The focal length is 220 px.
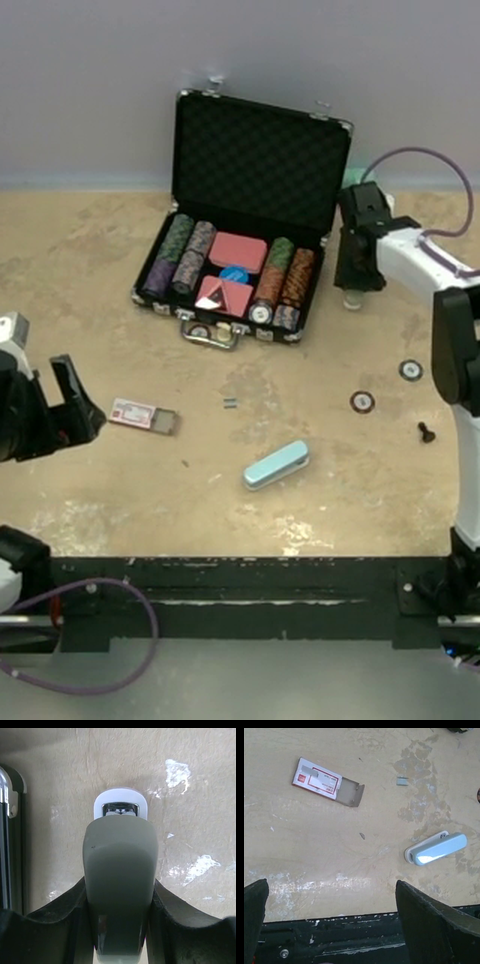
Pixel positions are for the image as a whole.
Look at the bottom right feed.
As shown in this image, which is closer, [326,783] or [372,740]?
[326,783]

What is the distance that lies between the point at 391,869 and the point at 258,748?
29.1 centimetres

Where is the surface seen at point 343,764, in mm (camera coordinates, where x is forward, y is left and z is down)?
(353, 30, -128)

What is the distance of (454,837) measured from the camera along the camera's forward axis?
0.407 meters

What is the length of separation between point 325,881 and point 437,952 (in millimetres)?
290

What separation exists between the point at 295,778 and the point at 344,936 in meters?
0.273

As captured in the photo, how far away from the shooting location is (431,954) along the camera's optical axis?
3.67 inches

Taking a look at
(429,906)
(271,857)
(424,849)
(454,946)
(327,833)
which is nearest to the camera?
(454,946)

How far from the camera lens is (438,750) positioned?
0.431 m

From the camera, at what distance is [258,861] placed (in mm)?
313

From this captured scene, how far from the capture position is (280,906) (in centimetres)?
33.4

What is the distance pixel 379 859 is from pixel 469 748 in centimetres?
29.4

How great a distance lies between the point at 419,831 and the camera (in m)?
0.435

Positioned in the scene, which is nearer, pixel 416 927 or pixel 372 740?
pixel 416 927

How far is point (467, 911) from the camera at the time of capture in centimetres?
51.8

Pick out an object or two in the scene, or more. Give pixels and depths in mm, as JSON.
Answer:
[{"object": "small red-and-white box", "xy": [320, 780], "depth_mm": 327}]

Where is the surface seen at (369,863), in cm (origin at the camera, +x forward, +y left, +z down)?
(39.5, -1.2, 3.0)

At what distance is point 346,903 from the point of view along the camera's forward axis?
0.384 m
